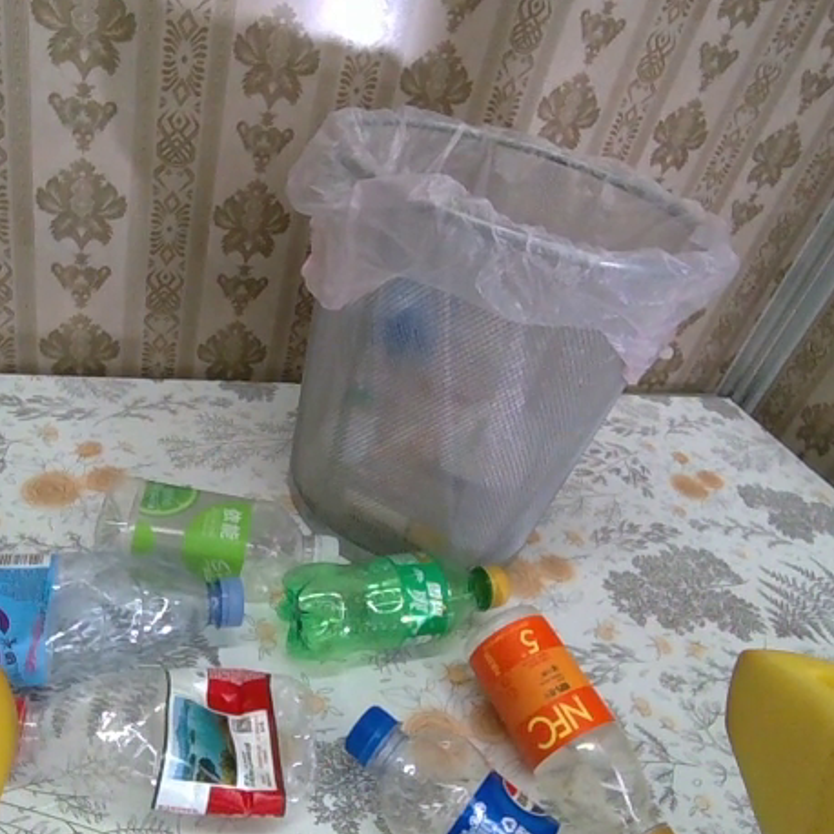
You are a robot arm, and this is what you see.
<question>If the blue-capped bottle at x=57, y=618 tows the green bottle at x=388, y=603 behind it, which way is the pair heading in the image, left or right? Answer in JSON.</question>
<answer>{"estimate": "left"}</answer>
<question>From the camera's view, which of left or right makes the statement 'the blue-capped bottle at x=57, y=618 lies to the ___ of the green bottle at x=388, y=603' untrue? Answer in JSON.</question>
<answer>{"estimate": "right"}</answer>
